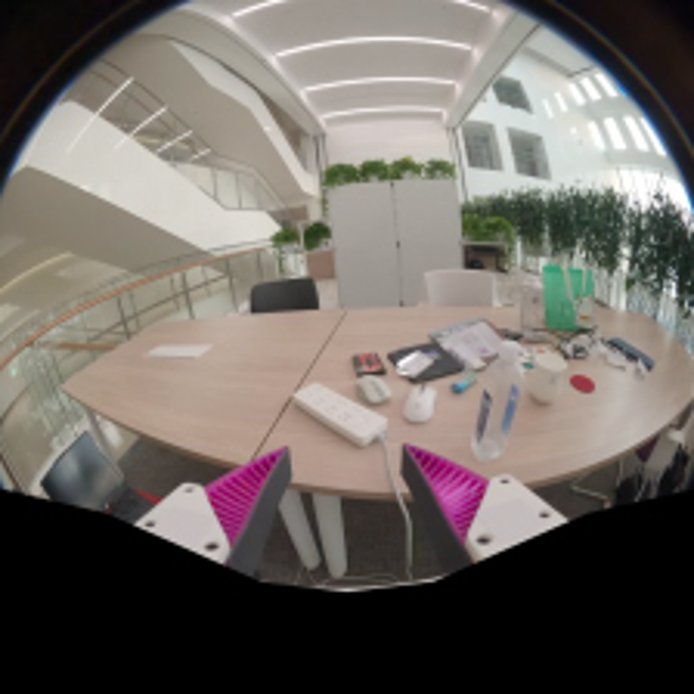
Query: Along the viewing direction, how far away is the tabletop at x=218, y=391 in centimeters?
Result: 71
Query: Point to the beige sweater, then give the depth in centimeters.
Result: beige sweater not found
